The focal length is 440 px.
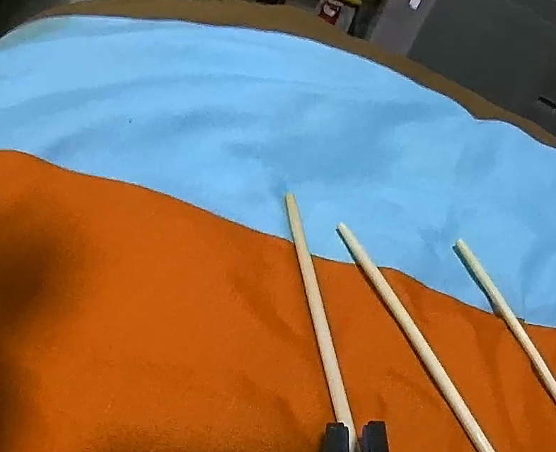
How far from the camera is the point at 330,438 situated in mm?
104

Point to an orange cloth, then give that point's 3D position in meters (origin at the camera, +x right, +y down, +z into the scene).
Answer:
(99, 344), at (-0.055, 0.033, 0.121)

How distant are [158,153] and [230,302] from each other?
0.243 ft

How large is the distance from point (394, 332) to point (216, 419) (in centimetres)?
7.3

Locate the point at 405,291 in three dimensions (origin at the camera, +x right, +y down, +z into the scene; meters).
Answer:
(0.051, 0.025, 0.167)

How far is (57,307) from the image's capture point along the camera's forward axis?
0.125 meters

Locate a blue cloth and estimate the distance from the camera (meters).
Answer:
(205,116), 0.195 meters

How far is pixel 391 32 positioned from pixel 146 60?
3.267ft

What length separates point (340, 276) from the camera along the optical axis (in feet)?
0.535

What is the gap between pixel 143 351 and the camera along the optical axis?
12.3 centimetres

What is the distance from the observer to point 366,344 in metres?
0.144

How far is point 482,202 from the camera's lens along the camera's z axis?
0.214m

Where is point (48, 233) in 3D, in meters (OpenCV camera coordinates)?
(-0.082, -0.001, 0.139)

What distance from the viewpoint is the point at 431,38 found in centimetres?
88.1

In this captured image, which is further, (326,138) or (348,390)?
(326,138)

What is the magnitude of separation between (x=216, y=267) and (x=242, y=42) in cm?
15.1

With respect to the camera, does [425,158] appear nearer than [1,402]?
No

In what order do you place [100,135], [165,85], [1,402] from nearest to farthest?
[1,402]
[100,135]
[165,85]

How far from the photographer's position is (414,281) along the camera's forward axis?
0.172 metres
